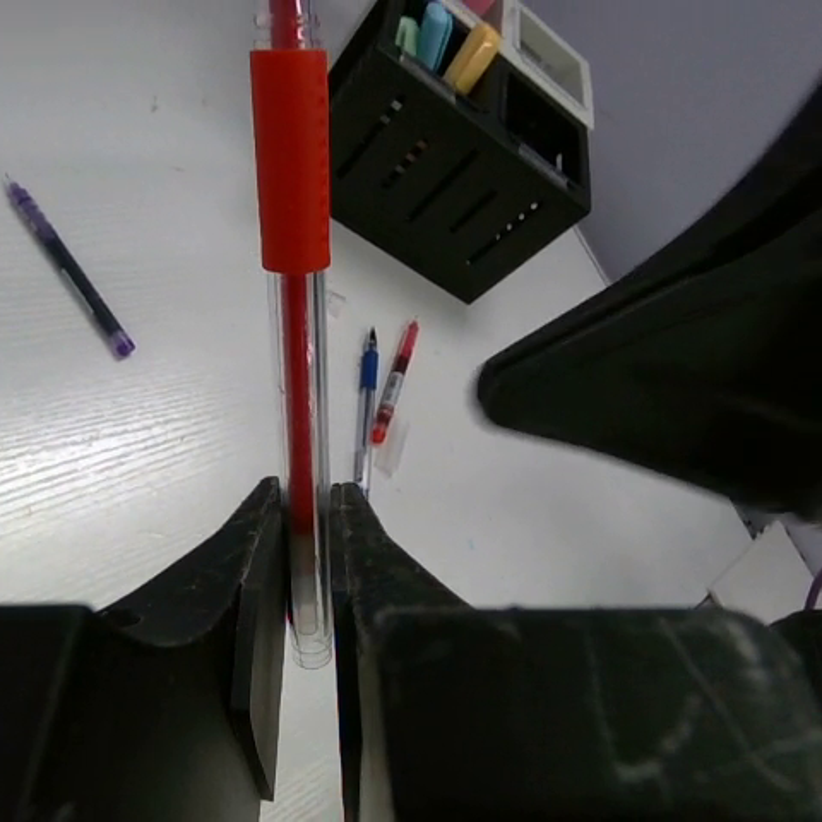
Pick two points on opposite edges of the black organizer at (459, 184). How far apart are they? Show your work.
Actual size ≈ 16.1 cm
Opposite edges: (371, 240), (514, 69)
Apparent size = √((514 - 371)² + (240 - 69)²) = 223 px
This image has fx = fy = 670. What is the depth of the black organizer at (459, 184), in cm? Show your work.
Depth = focal length × actual size / apparent size = 670 × 16.1 / 223 = 48.4 cm
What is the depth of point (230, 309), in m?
0.421
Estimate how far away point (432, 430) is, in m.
0.475
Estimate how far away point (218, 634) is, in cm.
7.0
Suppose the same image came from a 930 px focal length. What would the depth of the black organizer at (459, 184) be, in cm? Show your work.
Depth = focal length × actual size / apparent size = 930 × 16.1 / 223 = 67.1 cm
